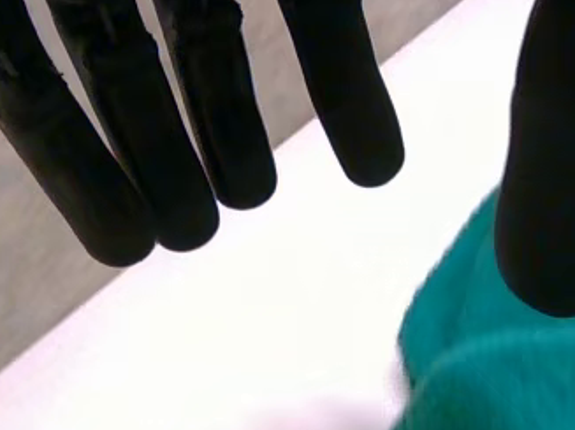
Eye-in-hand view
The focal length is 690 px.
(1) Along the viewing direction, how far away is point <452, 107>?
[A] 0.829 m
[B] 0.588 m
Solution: [B]
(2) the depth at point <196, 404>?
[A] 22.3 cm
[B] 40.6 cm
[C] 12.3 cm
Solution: [B]
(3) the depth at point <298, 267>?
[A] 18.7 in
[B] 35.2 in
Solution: [A]
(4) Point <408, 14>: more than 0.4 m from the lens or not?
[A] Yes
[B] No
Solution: [A]
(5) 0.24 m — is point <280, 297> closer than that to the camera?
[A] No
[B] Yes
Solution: [A]
